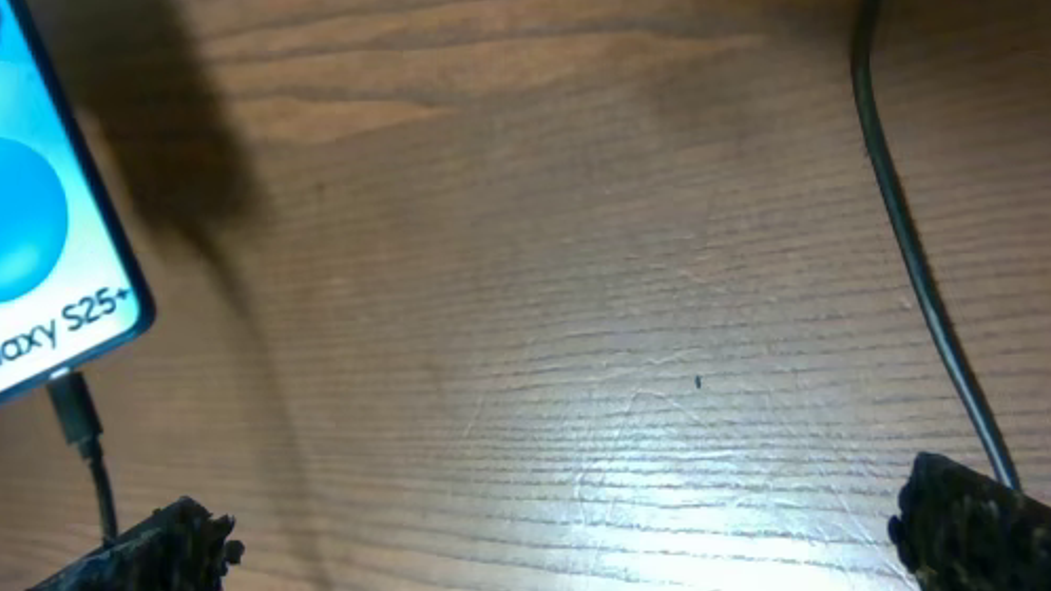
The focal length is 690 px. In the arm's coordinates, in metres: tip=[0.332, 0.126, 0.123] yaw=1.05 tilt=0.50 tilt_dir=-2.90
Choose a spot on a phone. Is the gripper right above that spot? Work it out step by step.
Phone: pixel (1, 235)
Spot straight below the gripper: (678, 372)
Offset right in the image ≈ -0.211 m
Offset up in the image ≈ 0.043 m
Image right, in the arm's axes = (cos(yaw), sin(yaw)) = (cos(1.05), sin(1.05)) = (0.498, 0.867)
Image up, in the arm's axes = (-sin(yaw), cos(yaw)) = (-0.867, 0.498)
Move = offset right × image right + offset up × image up = -0.211 × (0.498, 0.867) + 0.043 × (-0.867, 0.498) = (-0.142, -0.162) m
Target = tip + move = (0.332, 0.126) + (-0.142, -0.162) = (0.190, -0.036) m
Distance to move = √((-0.142)² + (-0.162)²) = 0.215 m
Lined up (within 0.02 m)? 0.215 ≥ 0.02, so no
